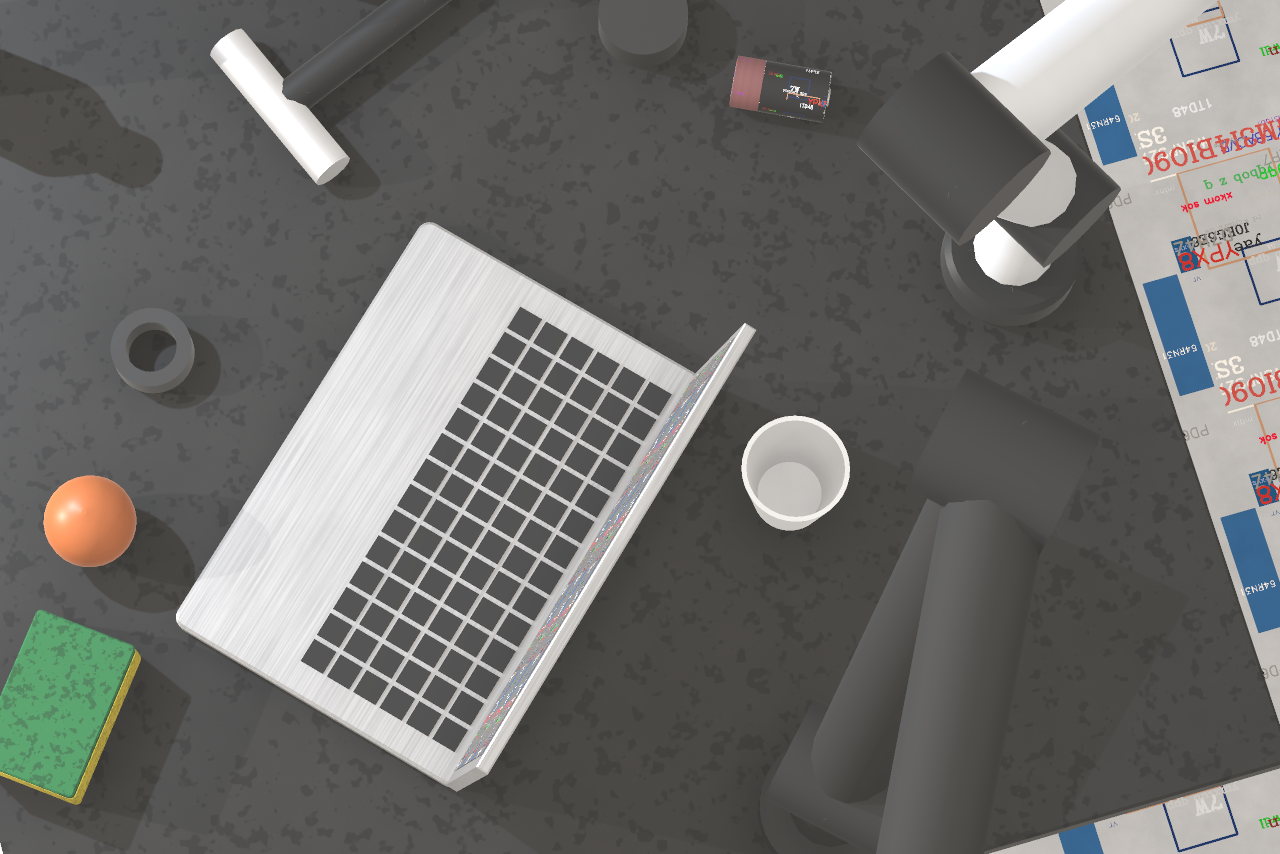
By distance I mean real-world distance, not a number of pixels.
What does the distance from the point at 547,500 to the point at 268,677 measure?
0.672 feet

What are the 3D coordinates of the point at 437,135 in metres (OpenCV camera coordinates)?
(-0.130, -0.187, 2.457)

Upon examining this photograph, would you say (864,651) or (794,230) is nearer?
(864,651)

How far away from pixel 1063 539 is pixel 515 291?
0.378 meters

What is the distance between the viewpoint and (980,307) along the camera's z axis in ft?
7.894

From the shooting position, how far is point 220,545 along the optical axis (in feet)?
7.821

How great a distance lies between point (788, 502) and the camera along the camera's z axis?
94.57 inches

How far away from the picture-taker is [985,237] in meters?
2.353

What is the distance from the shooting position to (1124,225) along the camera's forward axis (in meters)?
3.362

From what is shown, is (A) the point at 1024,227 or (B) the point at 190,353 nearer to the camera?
(A) the point at 1024,227

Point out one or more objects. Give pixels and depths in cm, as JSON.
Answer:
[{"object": "hammer", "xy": [315, 80], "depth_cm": 243.8}]

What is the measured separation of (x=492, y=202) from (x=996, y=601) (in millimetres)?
719

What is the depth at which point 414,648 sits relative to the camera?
2.370 metres

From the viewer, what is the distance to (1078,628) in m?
2.391

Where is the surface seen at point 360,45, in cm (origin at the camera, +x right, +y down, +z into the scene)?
(-17.8, -24.3, 244.3)

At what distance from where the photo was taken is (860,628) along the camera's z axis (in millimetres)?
2389

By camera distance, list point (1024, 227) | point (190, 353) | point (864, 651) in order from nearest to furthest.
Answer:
point (864, 651), point (1024, 227), point (190, 353)

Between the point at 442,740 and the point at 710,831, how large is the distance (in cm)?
17.4
